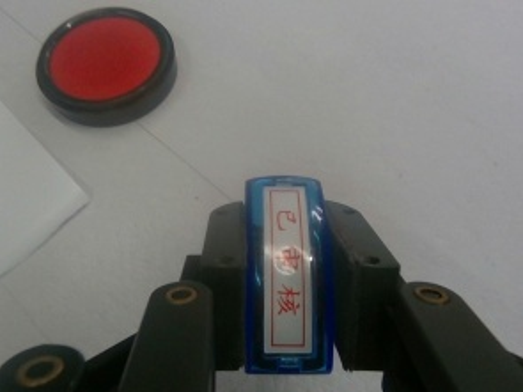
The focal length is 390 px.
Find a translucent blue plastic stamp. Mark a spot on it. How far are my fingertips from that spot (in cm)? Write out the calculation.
Where the fingertips would meet: at (277, 234), depth ~ 11.2 cm
Translucent blue plastic stamp: at (288, 270), depth ~ 8.6 cm
Forward = object depth - fingertip depth = 8.6 - 11.2 = -2.6 cm
Right of the fingertips ~ 0.0 cm
Down from the fingertips ~ 0.7 cm
Straight-line distance = sqrt(forward**2 + right**2 + down**2) = sqrt((-2.6)**2 + 0.0**2 + 0.7**2) = 2.7 cm
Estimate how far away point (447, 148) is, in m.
0.18
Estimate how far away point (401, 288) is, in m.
0.07
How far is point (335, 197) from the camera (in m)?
0.17
